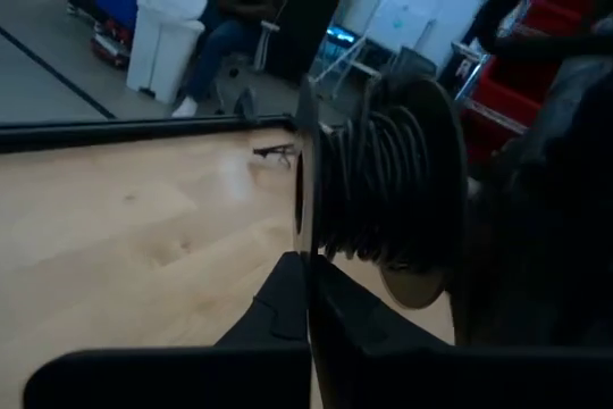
Input: The spool at [381, 188]: offset from the fingertips, in the hand frame?
(a) 2.2 cm to the right, 2.4 cm down, 0.8 cm forward
(b) 2.2 cm to the left, 2.4 cm up, 0.8 cm forward
(c) 2.2 cm to the right, 2.4 cm up, 0.8 cm forward
(d) 2.2 cm to the left, 2.4 cm down, 0.8 cm forward
Output: c
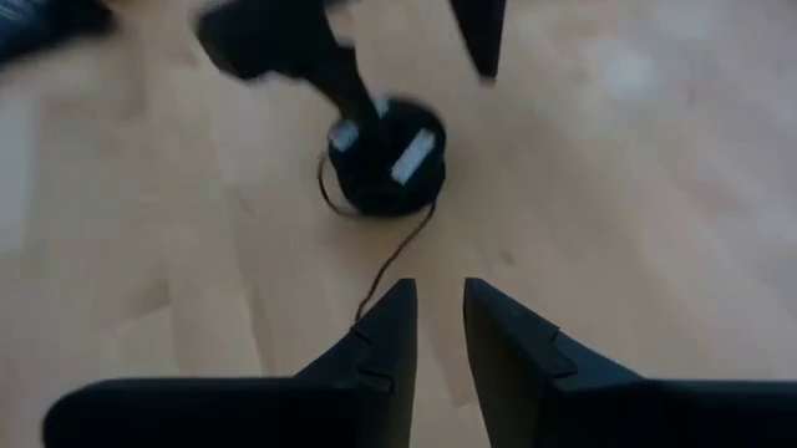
Input: The spool at [387, 154]: offset from the fingertips, in the hand frame? Report lengths in centimeters.
Output: 1.9 cm to the left, 1.2 cm up, 13.4 cm forward
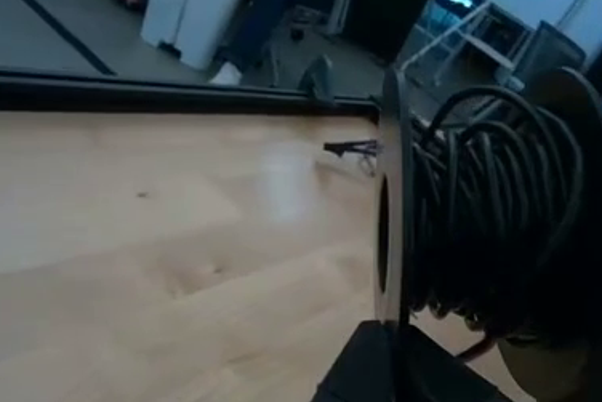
Input: The spool at [497, 207]: offset from the fingertips, in the hand frame?
(a) 2.1 cm to the left, 2.9 cm up, 0.8 cm forward
(b) 2.1 cm to the left, 2.9 cm down, 0.8 cm forward
(c) 2.1 cm to the right, 2.9 cm up, 0.8 cm forward
(d) 2.1 cm to the right, 2.9 cm down, 0.8 cm forward
Output: c
